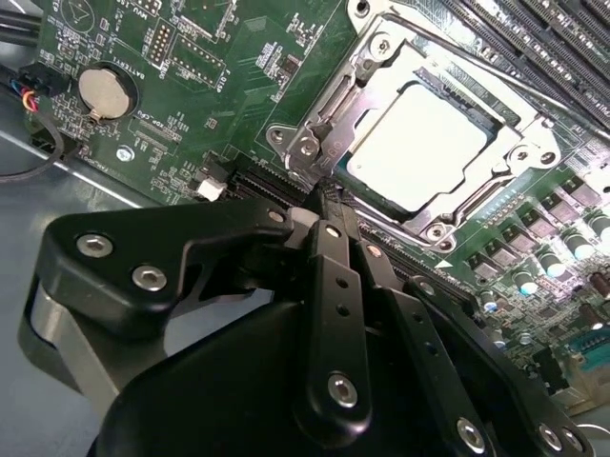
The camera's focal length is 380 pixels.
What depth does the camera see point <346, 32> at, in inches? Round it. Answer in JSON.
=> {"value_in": 5}
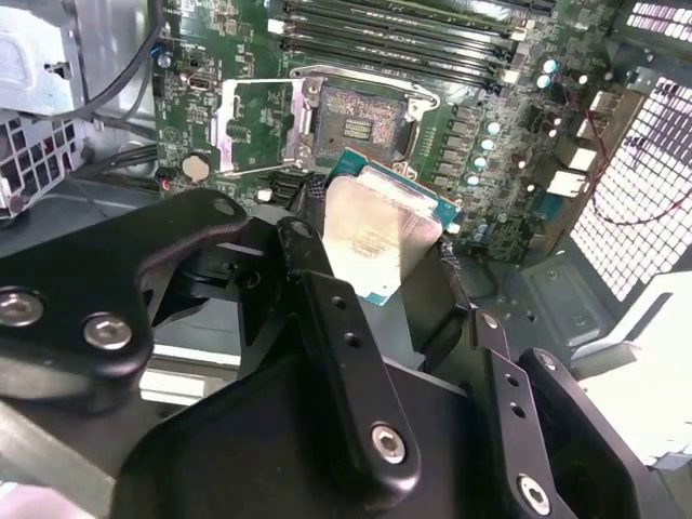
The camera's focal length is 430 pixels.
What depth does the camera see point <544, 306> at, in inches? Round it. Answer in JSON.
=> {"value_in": 11}
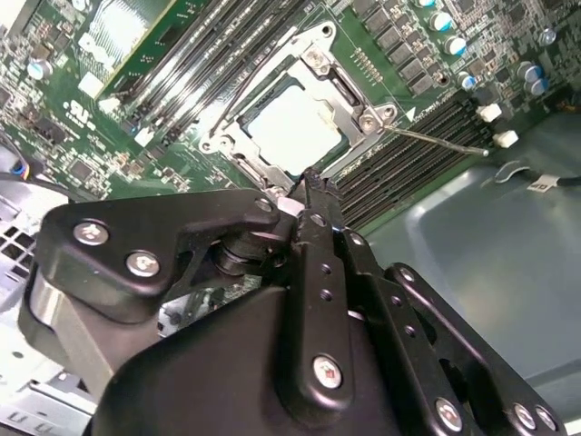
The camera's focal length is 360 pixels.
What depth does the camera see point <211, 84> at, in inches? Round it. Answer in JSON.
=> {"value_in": 8}
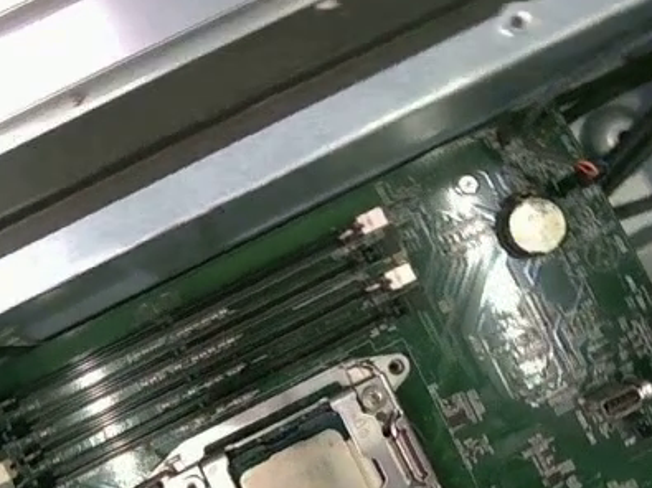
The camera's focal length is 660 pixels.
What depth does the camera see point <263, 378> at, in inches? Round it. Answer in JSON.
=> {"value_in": 9}
